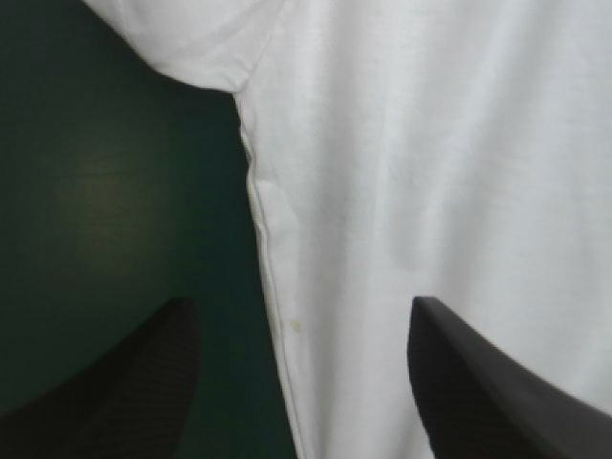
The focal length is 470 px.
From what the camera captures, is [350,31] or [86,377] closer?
[86,377]

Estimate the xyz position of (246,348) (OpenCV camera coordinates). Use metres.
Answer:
(-0.024, 0.063, 0.208)

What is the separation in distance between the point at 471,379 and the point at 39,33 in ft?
0.625

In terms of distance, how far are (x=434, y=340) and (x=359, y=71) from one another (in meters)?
0.111

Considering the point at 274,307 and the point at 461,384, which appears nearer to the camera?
the point at 461,384

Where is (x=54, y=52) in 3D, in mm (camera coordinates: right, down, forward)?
(-96, -60, 185)

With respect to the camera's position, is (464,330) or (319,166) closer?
(464,330)

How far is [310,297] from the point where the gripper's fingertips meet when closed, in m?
0.081

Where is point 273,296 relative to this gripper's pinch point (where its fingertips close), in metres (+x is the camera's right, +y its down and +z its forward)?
(-0.014, 0.007, 0.080)

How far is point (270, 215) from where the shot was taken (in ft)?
0.636

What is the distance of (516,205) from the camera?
190mm

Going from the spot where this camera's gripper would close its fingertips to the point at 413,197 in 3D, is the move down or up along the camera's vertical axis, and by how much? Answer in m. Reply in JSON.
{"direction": "up", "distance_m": 0.035}

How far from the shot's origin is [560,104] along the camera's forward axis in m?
0.180

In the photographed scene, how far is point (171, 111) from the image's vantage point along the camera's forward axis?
0.188m

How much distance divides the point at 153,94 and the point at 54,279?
92 mm

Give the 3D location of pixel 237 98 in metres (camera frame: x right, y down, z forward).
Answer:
(-0.025, -0.042, 0.183)

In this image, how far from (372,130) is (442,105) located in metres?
0.028

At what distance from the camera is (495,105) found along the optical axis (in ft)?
0.591

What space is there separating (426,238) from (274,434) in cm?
11.4

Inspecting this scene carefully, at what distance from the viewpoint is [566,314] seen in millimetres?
198

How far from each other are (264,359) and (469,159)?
121mm

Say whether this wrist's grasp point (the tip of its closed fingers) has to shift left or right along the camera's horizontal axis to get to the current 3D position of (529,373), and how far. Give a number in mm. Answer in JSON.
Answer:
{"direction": "right", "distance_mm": 38}

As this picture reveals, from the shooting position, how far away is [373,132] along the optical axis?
0.185m

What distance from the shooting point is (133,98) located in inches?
7.37

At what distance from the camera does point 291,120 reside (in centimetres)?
18.5
